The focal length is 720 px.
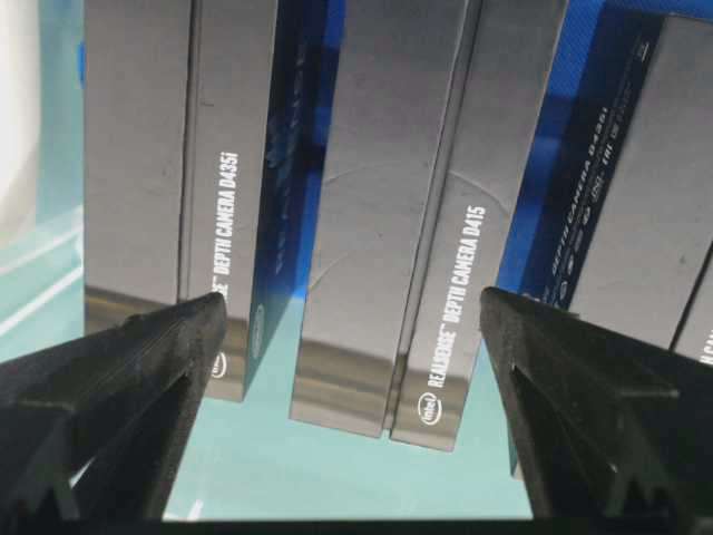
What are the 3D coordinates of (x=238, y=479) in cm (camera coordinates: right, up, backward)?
(-6.2, -11.1, -39.6)

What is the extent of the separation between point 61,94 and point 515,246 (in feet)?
0.626

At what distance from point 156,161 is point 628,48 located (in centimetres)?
14.0

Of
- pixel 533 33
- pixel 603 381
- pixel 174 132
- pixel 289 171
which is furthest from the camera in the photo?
pixel 289 171

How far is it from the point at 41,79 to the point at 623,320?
219mm

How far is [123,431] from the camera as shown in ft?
0.341

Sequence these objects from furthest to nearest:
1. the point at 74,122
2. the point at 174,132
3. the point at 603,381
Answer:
1. the point at 74,122
2. the point at 174,132
3. the point at 603,381

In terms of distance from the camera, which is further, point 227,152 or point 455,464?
point 455,464

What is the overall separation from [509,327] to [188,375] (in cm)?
5.9

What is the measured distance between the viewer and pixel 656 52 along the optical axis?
0.181 m

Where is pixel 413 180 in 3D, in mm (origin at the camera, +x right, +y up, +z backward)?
(17, 27, -199)

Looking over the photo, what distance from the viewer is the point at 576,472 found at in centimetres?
11.9

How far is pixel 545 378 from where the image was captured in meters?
0.113

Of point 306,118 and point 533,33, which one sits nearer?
point 533,33

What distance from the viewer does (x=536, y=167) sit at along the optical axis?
0.287m

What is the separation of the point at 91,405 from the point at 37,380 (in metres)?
0.011

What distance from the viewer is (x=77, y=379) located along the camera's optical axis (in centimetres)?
9.8

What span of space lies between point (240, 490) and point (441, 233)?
0.250m

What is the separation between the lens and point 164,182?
21.3 cm

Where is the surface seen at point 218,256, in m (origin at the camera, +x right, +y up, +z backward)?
(-0.041, 0.006, -0.221)

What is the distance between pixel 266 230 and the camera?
231 mm

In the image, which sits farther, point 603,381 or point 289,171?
point 289,171

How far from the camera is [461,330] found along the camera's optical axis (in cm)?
21.6
